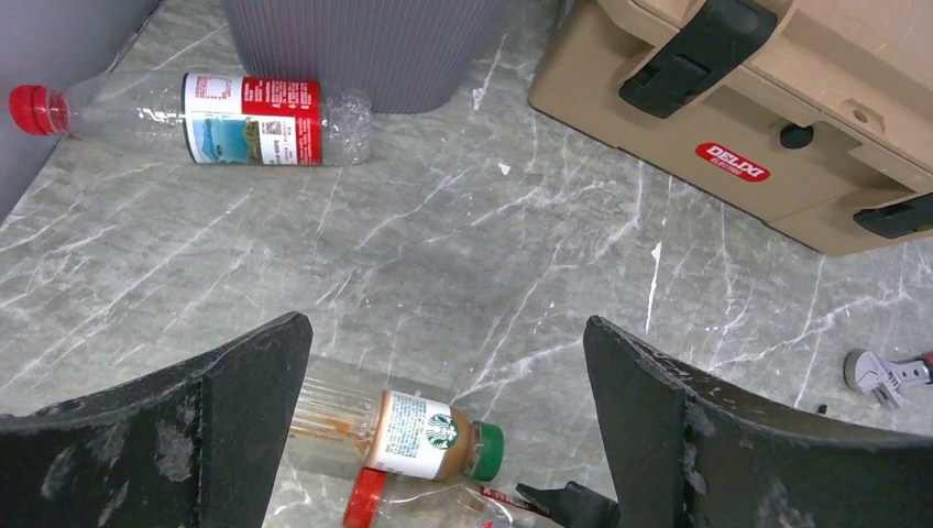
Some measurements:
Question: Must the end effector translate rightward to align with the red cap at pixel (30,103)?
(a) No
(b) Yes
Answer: (a)

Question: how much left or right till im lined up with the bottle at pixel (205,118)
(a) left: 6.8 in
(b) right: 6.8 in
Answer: (a)

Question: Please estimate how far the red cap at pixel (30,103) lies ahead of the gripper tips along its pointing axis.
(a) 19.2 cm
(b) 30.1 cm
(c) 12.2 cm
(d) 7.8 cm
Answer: (a)

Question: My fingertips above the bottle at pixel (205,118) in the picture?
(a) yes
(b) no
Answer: (b)

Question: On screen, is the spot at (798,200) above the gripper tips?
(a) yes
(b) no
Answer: (a)

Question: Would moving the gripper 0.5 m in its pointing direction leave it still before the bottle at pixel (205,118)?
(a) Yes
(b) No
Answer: (b)

